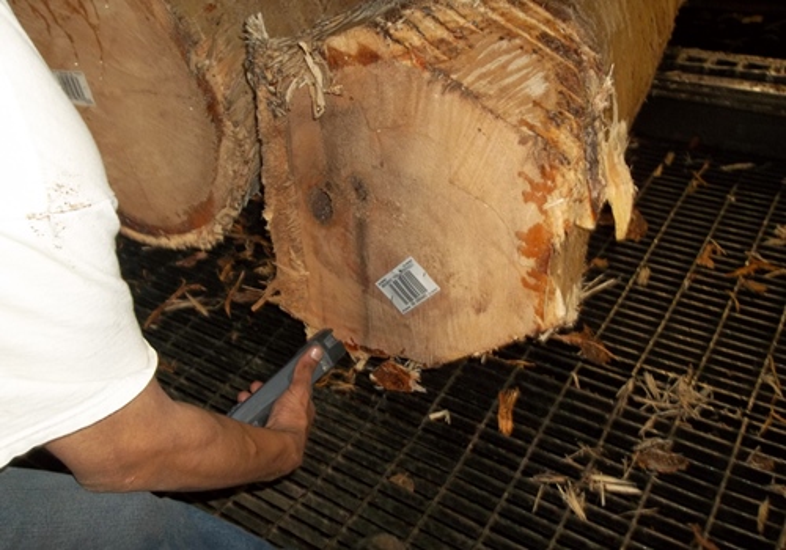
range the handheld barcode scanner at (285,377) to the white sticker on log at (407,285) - 22 cm.
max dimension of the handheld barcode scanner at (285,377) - 18 cm.
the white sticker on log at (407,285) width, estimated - 7 cm.
